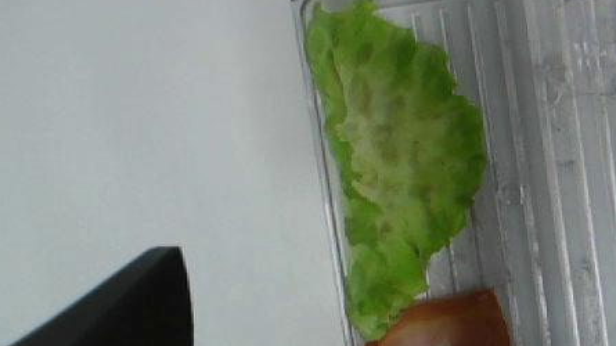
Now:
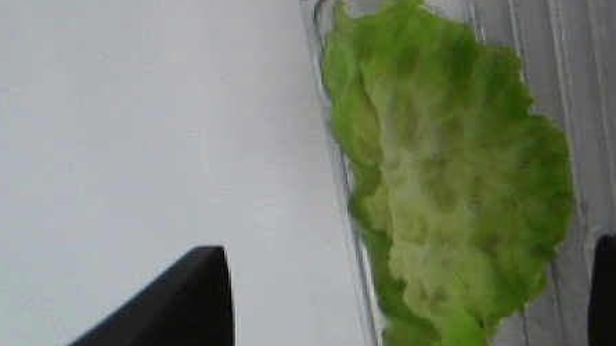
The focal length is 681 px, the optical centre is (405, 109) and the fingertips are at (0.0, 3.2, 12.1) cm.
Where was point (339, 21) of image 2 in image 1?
[318, 13]
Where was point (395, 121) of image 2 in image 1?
[354, 95]
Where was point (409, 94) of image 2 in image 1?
[365, 77]
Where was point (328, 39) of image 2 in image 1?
[310, 26]
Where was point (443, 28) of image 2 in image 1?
[391, 31]
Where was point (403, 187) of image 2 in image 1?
[360, 145]
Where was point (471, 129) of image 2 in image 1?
[411, 105]
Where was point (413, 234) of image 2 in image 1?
[367, 181]
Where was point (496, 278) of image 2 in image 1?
[428, 219]
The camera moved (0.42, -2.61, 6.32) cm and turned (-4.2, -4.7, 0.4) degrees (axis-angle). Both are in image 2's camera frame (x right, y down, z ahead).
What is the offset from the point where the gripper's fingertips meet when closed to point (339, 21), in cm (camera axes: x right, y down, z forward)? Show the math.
Same point in image 1: (318, 13)
Lens distortion: small
Without the rotation = (318, 13) rotated by (4.2, 4.7, -0.4) degrees = (373, -37)
Disparity in y = -37 - 21 = -58 px
Pixels from centre = -37 - 109 = -146 px
Depth = (focal length * move down - pixels from centre * move ahead) / disparity = (681 * (-2.61) - (-146) * 6.32) / (-58) = (-1777.41 - (-922.72)) / (-58) = -854.69 / (-58) = 14.7 cm
Right of the camera = (x - centre x) * depth / focal length = (339 - 405) * 14.7 / 681 = -1.4 cm
Down from the camera = (y - centre y) * depth / focal length = (21 - 109) * 14.7 / 681 = -1.9 cm
From the fingertips = (right, down, depth) - fingertips = (-1.4, -1.9, 14.7) - (0.0, 3.2, 12.1) = (-1.4, -5.1, 2.6) cm
Between the fingers? no
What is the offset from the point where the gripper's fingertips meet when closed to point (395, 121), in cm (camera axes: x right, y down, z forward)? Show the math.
Same point in image 1: (354, 95)
Lens distortion: small
Without the rotation = (354, 95) rotated by (4.2, 4.7, -0.4) degrees = (410, 45)
Disparity in y = 45 - 121 = -76 px
Pixels from centre = 45 - 109 = -64 px
Depth = (focal length * move down - pixels from centre * move ahead) / disparity = (681 * (-2.61) - (-64) * 6.32) / (-76) = (-1777.41 - (-404.48)) / (-76) = -1372.93 / (-76) = 18.1 cm
Right of the camera = (x - centre x) * depth / focal length = (395 - 405) * 18.1 / 681 = -0.3 cm
Down from the camera = (y - centre y) * depth / focal length = (121 - 109) * 18.1 / 681 = 0.3 cm
From the fingertips = (right, down, depth) - fingertips = (-0.3, 0.3, 18.1) - (0.0, 3.2, 12.1) = (-0.3, -2.9, 6.0) cm
Between the fingers? no
